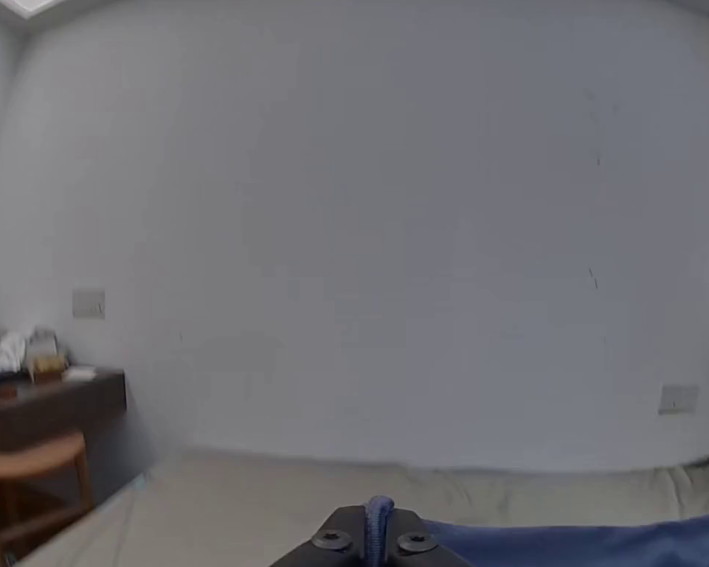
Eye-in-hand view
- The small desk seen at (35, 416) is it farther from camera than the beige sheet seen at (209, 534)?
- Yes
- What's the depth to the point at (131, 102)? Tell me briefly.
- I'd say 1.43 m.
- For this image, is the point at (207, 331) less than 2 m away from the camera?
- Yes
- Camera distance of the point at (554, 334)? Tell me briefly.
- It's about 1.21 m away.
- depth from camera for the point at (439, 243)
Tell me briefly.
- The camera is 1.27 m from the point at (439, 243).
